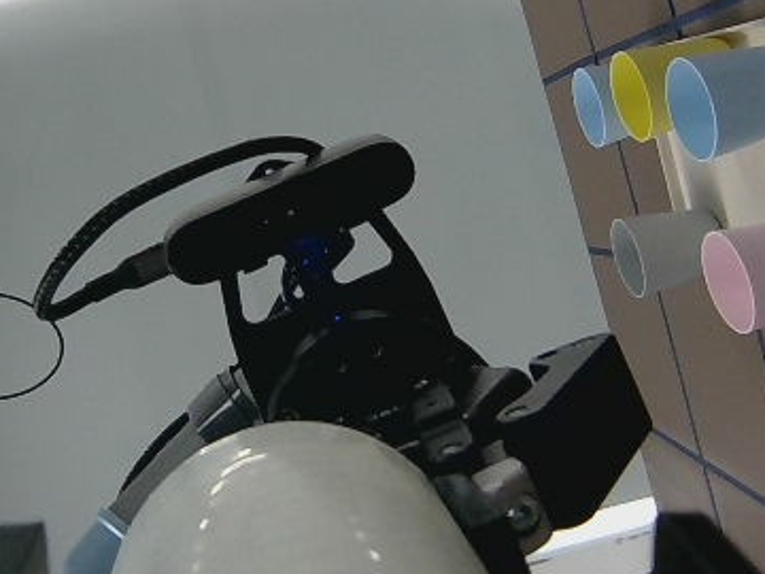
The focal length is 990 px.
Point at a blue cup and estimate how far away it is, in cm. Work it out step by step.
Position in the image: (732, 98)
Opposite edges: (734, 49), (749, 144)
Apparent span = √((749 - 734)² + (144 - 49)²) = 96 px
True span ≈ 6.6 cm
Distance from the camera = focal length · true span / apparent span = 990 · 6.6 / 96 = 68.1 cm
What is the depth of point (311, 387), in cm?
29.8
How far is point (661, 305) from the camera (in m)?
1.124
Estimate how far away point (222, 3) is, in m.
2.597
